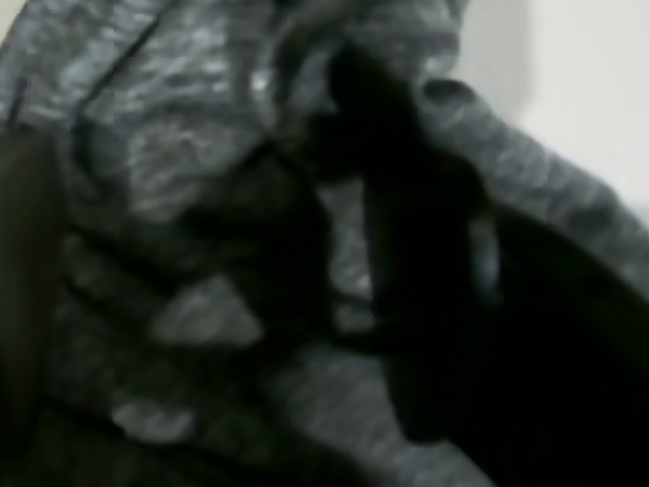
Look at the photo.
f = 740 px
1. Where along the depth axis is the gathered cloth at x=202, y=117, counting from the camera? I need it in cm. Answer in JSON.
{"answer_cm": 10.5}
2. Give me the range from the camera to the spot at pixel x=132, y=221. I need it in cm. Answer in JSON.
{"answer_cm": 10.5}
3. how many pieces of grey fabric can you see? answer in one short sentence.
there is one piece of grey fabric.
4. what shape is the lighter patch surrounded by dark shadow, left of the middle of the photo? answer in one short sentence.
it's roughly triangular.
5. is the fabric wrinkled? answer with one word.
yes
